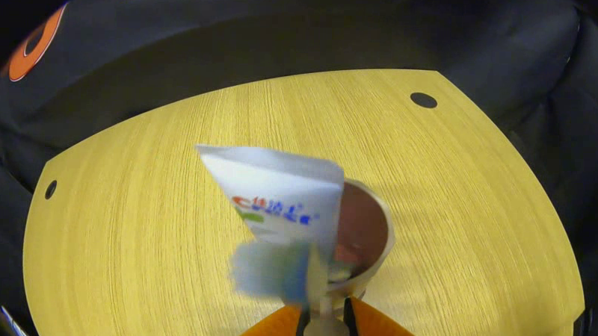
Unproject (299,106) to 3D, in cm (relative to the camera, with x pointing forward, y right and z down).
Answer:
(37.5, -0.1, -11.4)

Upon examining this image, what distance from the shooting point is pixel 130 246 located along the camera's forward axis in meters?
0.260

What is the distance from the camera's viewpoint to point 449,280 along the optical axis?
0.194 m

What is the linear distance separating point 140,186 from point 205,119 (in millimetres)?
163

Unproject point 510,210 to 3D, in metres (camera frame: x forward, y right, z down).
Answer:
(0.235, 0.298, 0.053)

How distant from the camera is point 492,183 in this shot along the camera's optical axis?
0.266 meters

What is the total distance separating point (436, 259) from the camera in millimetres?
212

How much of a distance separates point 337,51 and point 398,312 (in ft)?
1.479

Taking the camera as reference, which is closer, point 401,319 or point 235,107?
point 401,319

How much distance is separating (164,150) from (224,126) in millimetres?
113

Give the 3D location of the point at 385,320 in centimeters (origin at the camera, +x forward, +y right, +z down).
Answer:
(8.9, 4.1, 8.4)

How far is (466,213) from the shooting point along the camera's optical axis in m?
0.242

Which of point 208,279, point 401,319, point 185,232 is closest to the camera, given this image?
point 401,319

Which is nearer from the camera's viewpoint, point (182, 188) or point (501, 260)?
point (501, 260)

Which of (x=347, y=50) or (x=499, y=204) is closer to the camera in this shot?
(x=499, y=204)

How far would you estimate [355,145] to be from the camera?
1.041 feet

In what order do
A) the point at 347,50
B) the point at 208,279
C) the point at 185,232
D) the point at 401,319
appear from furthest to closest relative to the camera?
the point at 347,50 → the point at 185,232 → the point at 208,279 → the point at 401,319

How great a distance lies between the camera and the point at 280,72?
1.385 feet

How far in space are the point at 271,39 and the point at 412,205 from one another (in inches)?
14.63

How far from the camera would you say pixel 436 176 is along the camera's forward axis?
28.0cm

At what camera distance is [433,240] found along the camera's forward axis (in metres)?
0.227

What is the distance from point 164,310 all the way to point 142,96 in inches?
17.40

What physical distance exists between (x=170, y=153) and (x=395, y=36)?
1.434 feet
